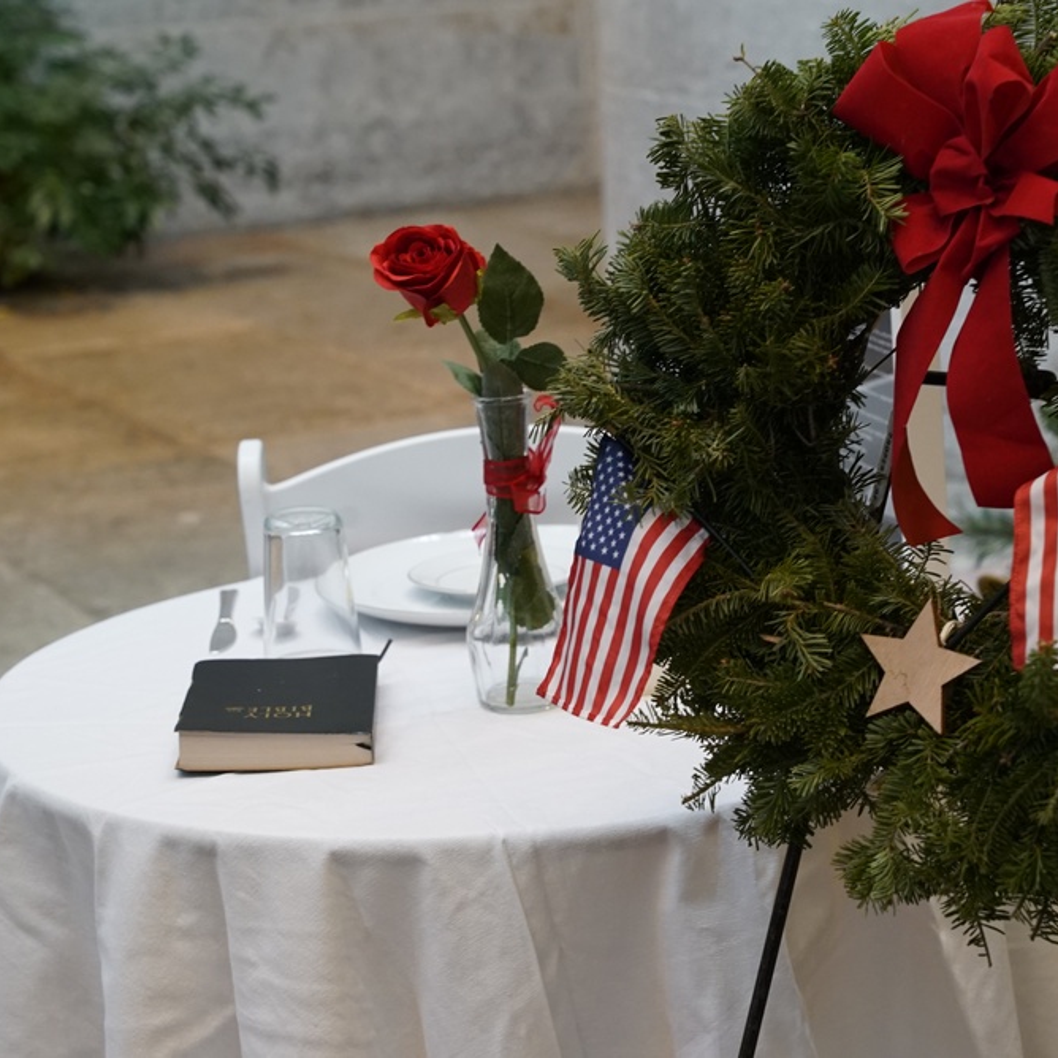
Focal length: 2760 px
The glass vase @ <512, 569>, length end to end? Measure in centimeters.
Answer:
It measures roughly 22.6 centimeters.
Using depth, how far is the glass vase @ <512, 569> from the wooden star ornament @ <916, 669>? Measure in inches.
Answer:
Roughly 17.3 inches in a straight line.
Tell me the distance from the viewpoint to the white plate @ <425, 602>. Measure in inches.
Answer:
85.1 inches or so.
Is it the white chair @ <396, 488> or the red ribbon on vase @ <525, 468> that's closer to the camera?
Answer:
The red ribbon on vase, I think.
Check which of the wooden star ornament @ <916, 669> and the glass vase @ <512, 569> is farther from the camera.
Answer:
The glass vase, it's more distant.
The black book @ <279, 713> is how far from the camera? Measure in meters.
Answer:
Roughly 1.928 meters from the viewpoint.
